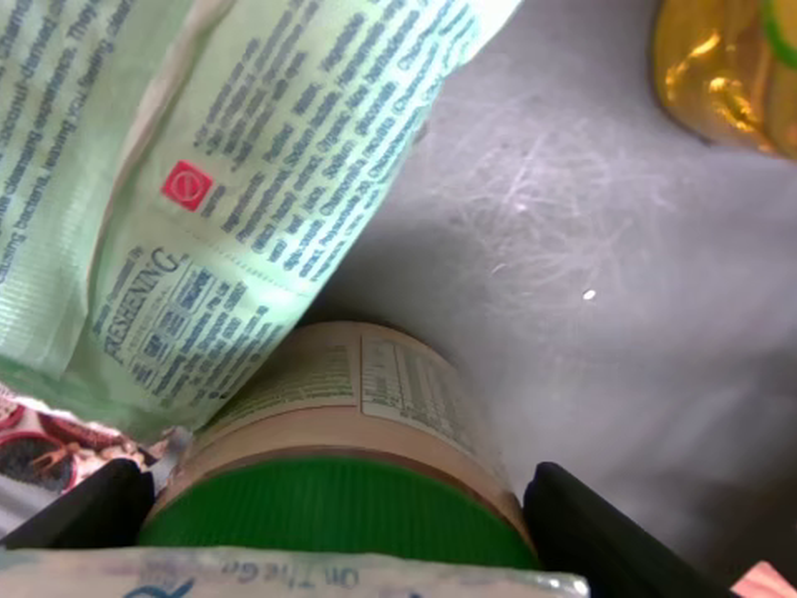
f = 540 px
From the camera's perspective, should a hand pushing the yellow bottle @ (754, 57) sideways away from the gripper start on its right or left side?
left

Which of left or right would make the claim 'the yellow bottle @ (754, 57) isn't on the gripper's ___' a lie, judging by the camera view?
right

